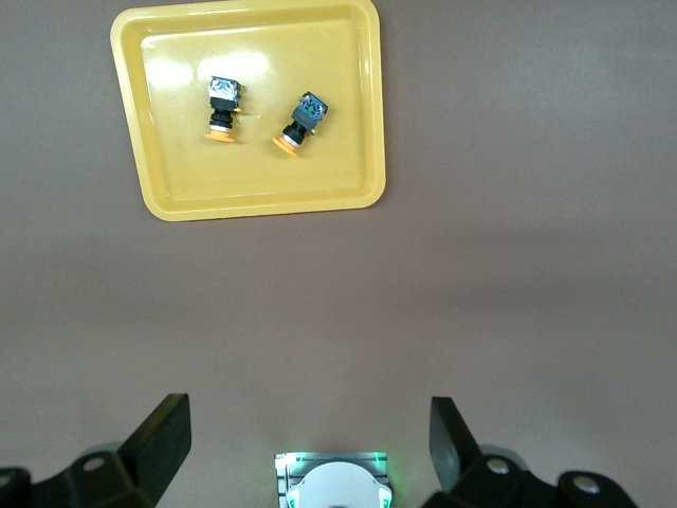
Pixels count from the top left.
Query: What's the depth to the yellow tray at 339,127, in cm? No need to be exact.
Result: About 56 centimetres
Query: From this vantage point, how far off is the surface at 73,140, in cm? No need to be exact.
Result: About 57 centimetres
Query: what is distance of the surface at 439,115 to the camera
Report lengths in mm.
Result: About 556 millimetres
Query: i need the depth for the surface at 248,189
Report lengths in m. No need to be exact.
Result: About 0.59 metres
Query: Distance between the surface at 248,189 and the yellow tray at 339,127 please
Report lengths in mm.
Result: About 156 millimetres
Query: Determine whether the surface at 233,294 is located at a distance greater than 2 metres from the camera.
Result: No
